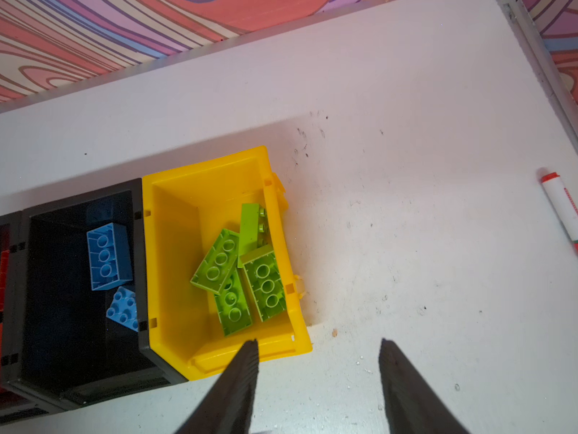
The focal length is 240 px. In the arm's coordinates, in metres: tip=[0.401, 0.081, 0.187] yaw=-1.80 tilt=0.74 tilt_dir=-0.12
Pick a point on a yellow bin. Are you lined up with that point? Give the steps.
Yellow bin: at (195, 196)
Going straight down, the gripper lands at: (329, 310)
Error right in the picture ≈ -0.142 m
Error up in the picture ≈ 0.114 m
Picture right, in the arm's axes = (cos(yaw), sin(yaw)) = (cos(-1.80), sin(-1.80)) = (-0.227, -0.974)
Picture up, in the arm's axes = (-sin(yaw), cos(yaw)) = (0.974, -0.227)
Move = error right · picture right + error up · picture up = -0.142 · (-0.227, -0.974) + 0.114 · (0.974, -0.227) = (0.143, 0.112) m
New position = tip + move = (0.401, 0.081) + (0.143, 0.112) = (0.544, 0.193) m
Distance to move = √(0.143² + 0.112²) = 0.182 m
Lined up (within 0.02 m)? 0.182 ≥ 0.02, so no
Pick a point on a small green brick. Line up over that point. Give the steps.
Small green brick: at (260, 267)
Going straight down, the gripper lands at: (329, 310)
Error right in the picture ≈ -0.065 m
Error up in the picture ≈ 0.041 m
Picture right, in the arm's axes = (cos(yaw), sin(yaw)) = (cos(-1.80), sin(-1.80)) = (-0.227, -0.974)
Picture up, in the arm's axes = (-sin(yaw), cos(yaw)) = (0.974, -0.227)
Move = error right · picture right + error up · picture up = -0.065 · (-0.227, -0.974) + 0.041 · (0.974, -0.227) = (0.055, 0.054) m
New position = tip + move = (0.401, 0.081) + (0.055, 0.054) = (0.456, 0.135) m
Distance to move = √(0.055² + 0.054²) = 0.077 m
Already lined up (within 0.02 m)? 0.077 ≥ 0.02, so no
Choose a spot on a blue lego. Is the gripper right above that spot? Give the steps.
Blue lego: at (108, 245)
Going straight down, the gripper lands at: (329, 310)
Error right in the picture ≈ -0.246 m
Error up in the picture ≈ 0.069 m
Picture right, in the arm's axes = (cos(yaw), sin(yaw)) = (cos(-1.80), sin(-1.80)) = (-0.227, -0.974)
Picture up, in the arm's axes = (-sin(yaw), cos(yaw)) = (0.974, -0.227)
Move = error right · picture right + error up · picture up = -0.246 · (-0.227, -0.974) + 0.069 · (0.974, -0.227) = (0.123, 0.224) m
New position = tip + move = (0.401, 0.081) + (0.123, 0.224) = (0.524, 0.305) m
Distance to move = √(0.123² + 0.224²) = 0.256 m
Lined up (within 0.02 m)? 0.256 ≥ 0.02, so no
